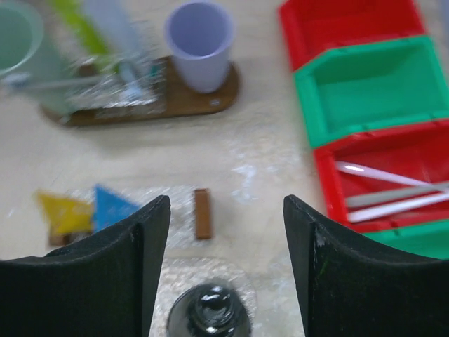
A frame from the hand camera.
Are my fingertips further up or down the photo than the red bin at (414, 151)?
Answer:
The fingertips are further down in the photo.
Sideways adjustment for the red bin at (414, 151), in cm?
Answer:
28.1cm to the right, roughly.
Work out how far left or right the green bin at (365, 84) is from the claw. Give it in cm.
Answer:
21.8cm to the right.
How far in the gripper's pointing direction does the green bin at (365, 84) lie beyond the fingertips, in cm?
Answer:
Approx. 30.0cm.
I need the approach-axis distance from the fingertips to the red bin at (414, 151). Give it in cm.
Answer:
About 20.1cm.
